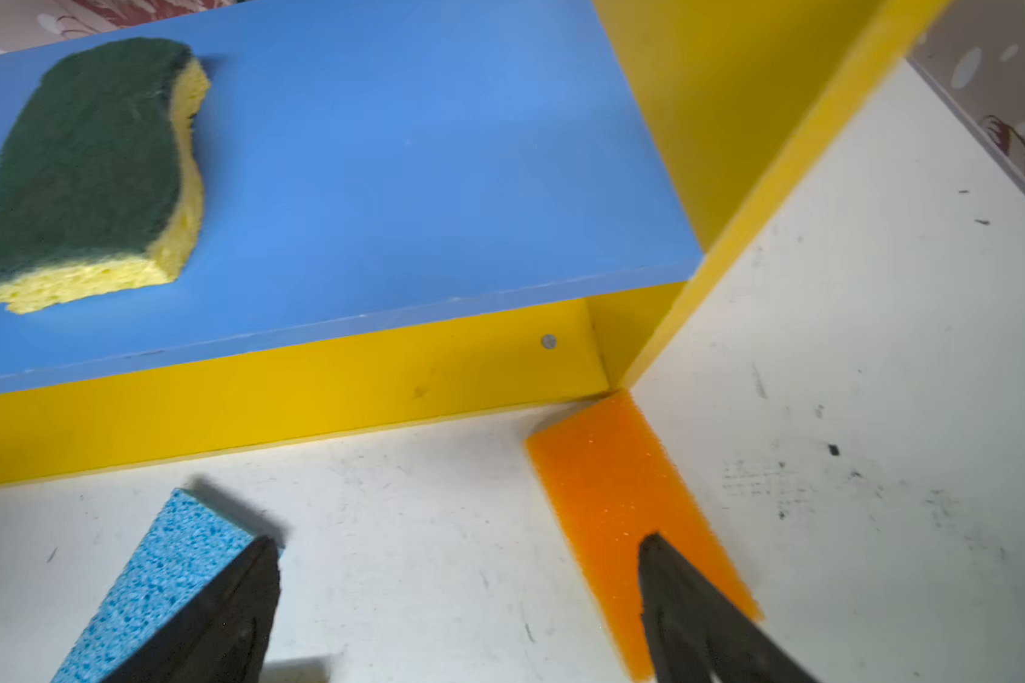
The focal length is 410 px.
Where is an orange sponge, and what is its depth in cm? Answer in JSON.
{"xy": [627, 505], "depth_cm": 21.2}
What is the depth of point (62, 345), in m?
0.14
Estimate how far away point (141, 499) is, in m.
0.26
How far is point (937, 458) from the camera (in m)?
0.22
